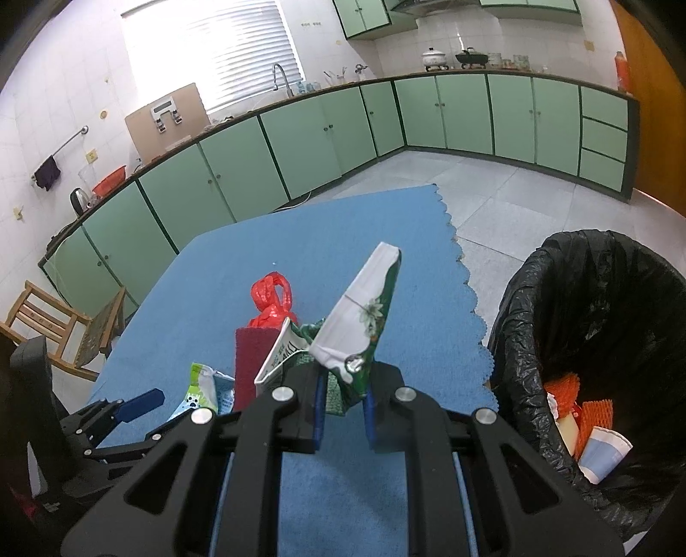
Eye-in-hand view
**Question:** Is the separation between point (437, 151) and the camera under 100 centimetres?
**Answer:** No

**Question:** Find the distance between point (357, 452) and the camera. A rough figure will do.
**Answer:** 16 centimetres

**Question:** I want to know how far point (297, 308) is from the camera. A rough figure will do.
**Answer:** 29 centimetres

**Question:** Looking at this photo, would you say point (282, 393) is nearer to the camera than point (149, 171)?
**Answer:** Yes

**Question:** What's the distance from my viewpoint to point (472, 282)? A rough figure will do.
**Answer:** 89 centimetres

